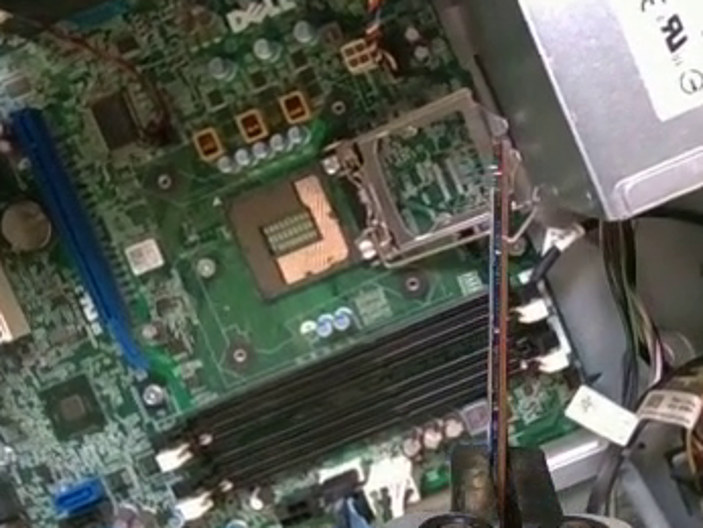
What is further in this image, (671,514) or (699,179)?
(671,514)

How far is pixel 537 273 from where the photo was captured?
0.981 feet

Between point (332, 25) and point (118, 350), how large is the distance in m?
0.15

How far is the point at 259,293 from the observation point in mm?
322

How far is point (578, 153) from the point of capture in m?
0.17

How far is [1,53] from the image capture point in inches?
12.94

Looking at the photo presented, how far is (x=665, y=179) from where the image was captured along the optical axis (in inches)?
6.49

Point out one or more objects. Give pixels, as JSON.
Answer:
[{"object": "ram", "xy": [500, 299]}]

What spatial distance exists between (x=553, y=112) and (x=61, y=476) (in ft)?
0.86

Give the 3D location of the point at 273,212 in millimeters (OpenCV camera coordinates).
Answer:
(-30, -21, 320)

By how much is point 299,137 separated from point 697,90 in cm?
17.5

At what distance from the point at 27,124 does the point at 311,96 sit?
11.0 cm

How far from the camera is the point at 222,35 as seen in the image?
316mm

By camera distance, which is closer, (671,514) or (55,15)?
(55,15)

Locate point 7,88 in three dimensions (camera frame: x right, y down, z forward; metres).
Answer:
(-0.135, -0.070, 0.328)

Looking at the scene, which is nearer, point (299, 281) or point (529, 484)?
point (529, 484)

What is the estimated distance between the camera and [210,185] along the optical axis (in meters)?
0.32

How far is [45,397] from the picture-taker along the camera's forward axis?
1.119 feet
